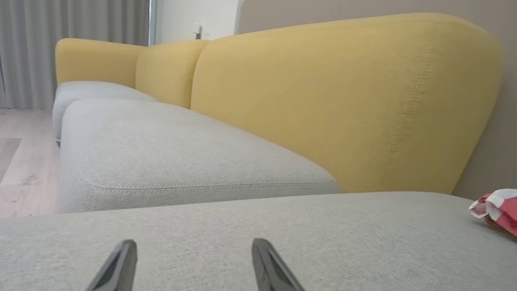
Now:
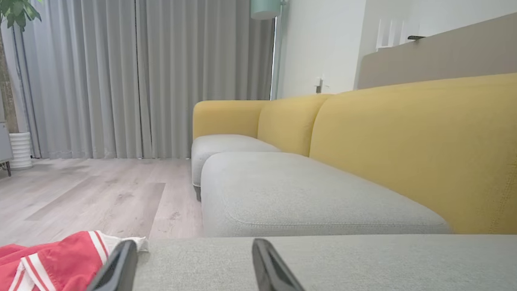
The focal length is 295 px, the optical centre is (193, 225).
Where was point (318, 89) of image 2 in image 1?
[197, 36]
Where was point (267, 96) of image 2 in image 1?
[145, 42]
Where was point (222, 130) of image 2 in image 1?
[93, 77]
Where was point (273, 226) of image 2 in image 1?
[145, 190]
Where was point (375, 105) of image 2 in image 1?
[259, 48]
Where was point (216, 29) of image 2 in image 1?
out of view
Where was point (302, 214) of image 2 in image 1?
[182, 172]
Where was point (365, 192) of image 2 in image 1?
[253, 145]
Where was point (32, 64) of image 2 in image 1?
out of view
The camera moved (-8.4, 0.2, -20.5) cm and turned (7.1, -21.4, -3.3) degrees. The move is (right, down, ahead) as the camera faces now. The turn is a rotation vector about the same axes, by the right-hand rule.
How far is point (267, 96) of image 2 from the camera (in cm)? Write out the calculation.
Match in image 1: (145, 42)
Lens distortion: small
Corrected for the turn = (145, 42) rotated by (-7.1, 21.4, 3.3) degrees = (265, 88)
Shift in y = 88 - 96 = -8 px, too small to triangulate
Estimated depth ≈ 348.7 cm
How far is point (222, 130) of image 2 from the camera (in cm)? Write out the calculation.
Match in image 1: (93, 77)
Lens distortion: small
Corrected for the turn = (93, 77) rotated by (-7.1, 21.4, 3.3) degrees = (216, 124)
Shift in x = 216 - 222 = -6 px, too small to triangulate
Estimated depth ≈ 280.3 cm
